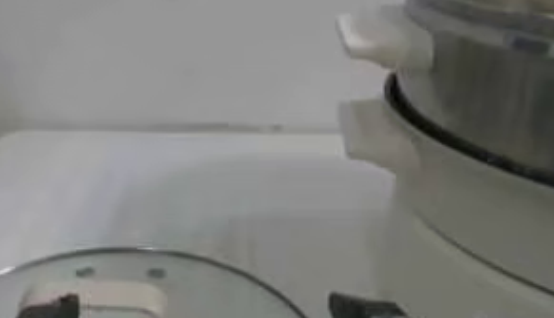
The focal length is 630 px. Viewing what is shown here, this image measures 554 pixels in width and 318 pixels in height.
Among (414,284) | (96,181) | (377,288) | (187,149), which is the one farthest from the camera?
(187,149)

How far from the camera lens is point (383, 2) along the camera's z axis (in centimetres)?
70.0

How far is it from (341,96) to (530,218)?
44.2 centimetres

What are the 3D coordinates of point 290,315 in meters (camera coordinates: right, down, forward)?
(0.007, 0.104, 0.427)

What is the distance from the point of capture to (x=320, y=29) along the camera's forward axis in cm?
71.2

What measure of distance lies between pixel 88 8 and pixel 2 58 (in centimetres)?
12.6

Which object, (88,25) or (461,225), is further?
(88,25)

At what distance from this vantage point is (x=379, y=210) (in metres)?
0.589

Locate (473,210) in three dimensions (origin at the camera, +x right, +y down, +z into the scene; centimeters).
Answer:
(9.6, 2.6, 33.6)

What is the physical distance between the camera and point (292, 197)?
0.605m

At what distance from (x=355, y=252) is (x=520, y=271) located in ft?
0.680

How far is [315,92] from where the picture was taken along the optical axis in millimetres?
738

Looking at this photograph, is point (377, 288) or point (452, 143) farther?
point (377, 288)

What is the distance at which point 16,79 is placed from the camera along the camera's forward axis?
726 millimetres

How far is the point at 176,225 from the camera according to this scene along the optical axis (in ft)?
1.795

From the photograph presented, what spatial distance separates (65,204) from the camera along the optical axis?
1.874 ft

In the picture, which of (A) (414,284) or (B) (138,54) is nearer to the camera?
(A) (414,284)

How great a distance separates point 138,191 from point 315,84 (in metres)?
0.251

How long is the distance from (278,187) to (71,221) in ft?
0.661

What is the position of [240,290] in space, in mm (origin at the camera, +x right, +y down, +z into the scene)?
(-27, 93, 448)

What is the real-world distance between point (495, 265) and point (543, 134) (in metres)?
0.076

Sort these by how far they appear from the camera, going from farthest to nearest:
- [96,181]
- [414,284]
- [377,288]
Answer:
1. [96,181]
2. [377,288]
3. [414,284]

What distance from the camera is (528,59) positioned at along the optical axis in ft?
0.961
